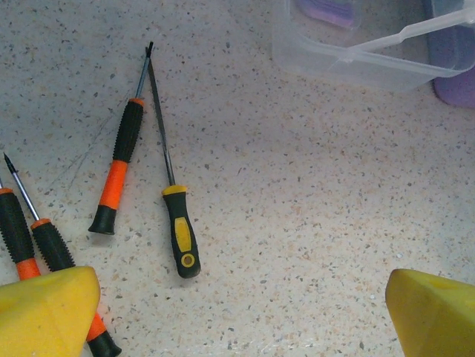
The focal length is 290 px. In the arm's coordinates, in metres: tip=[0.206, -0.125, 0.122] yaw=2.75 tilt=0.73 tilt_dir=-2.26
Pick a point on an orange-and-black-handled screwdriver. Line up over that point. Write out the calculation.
Orange-and-black-handled screwdriver: pixel (119, 167)
Where the gripper would land: (203, 263)
Error right in the image ≈ -0.057 m
Error up in the image ≈ 0.061 m
Image right, in the arm's axes = (cos(yaw), sin(yaw)) = (cos(2.75), sin(2.75)) = (-0.924, 0.382)
Image up, in the arm's axes = (-sin(yaw), cos(yaw)) = (-0.382, -0.924)
Move = error right · image right + error up · image up = -0.057 · (-0.924, 0.382) + 0.061 · (-0.382, -0.924) = (0.029, -0.078) m
Goal = tip + move = (0.206, -0.125) + (0.029, -0.078) = (0.235, -0.203) m
Distance to move = √(0.029² + (-0.078)²) = 0.083 m
Lined up to begin with (within 0.02 m)? 0.083 ≥ 0.02, so no
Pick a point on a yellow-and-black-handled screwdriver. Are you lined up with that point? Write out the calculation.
Yellow-and-black-handled screwdriver: pixel (179, 236)
Where the gripper would land: (203, 263)
Error right in the image ≈ -0.016 m
Error up in the image ≈ 0.016 m
Image right, in the arm's axes = (cos(yaw), sin(yaw)) = (cos(2.75), sin(2.75)) = (-0.924, 0.382)
Image up, in the arm's axes = (-sin(yaw), cos(yaw)) = (-0.382, -0.924)
Move = error right · image right + error up · image up = -0.016 · (-0.924, 0.382) + 0.016 · (-0.382, -0.924) = (0.009, -0.021) m
Goal = tip + move = (0.206, -0.125) + (0.009, -0.021) = (0.215, -0.146) m
Distance to move = √(0.009² + (-0.021)²) = 0.023 m
Lined up (within 0.02 m)? 0.023 ≥ 0.02, so no
